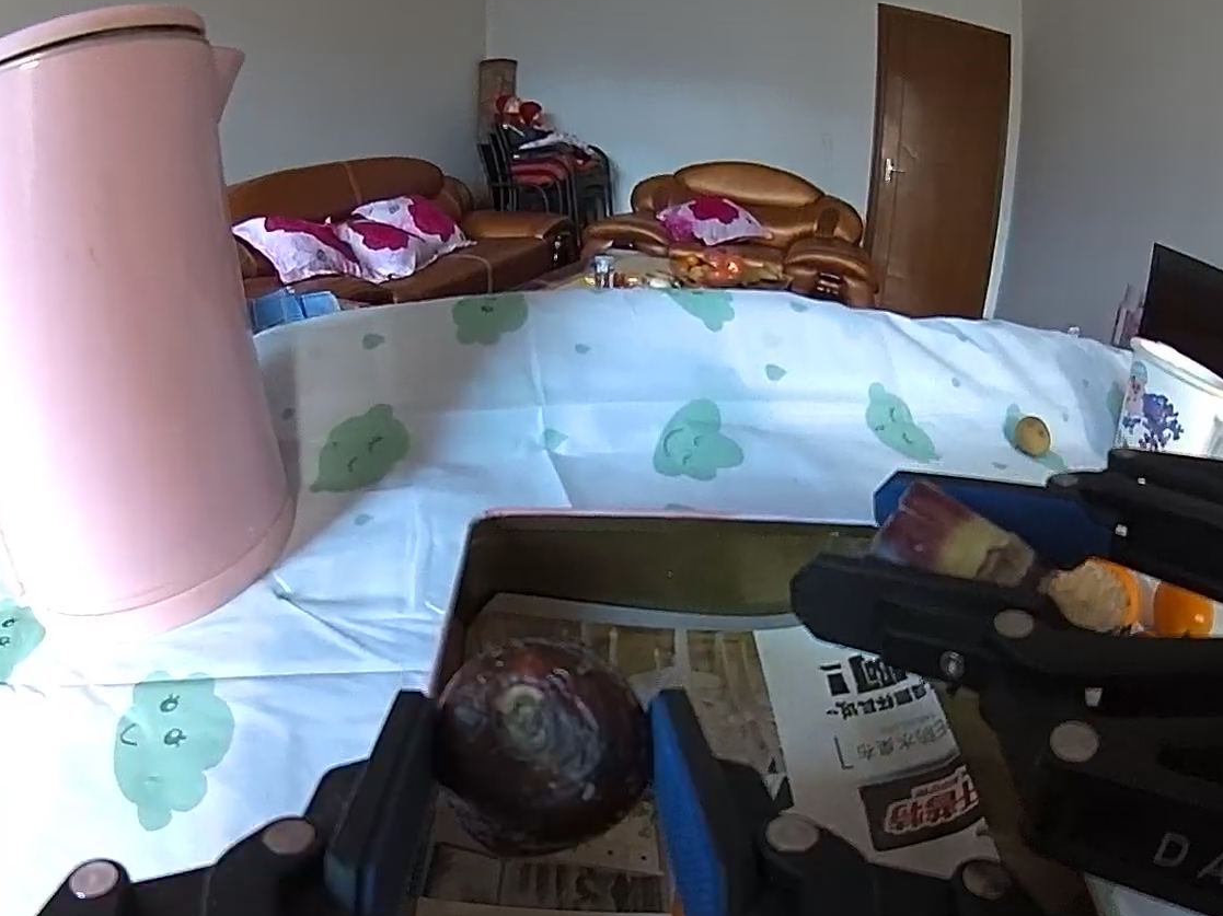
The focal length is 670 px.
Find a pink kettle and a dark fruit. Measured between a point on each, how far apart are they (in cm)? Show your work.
Pink kettle: pixel (57, 178), depth ~ 14.4 cm
Dark fruit: pixel (544, 737), depth ~ 11.0 cm
Gap in the image plane ~ 20.8 cm
Depth gap = 14.4 - 11.0 = 3.4 cm
Distance = sqrt(gap in the image plane**2 + depth gap**2) = sqrt(20.8**2 + 3.4**2) = 21.1 cm
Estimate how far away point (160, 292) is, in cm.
18.9
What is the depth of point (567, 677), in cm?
11.6
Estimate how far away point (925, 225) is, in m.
3.381
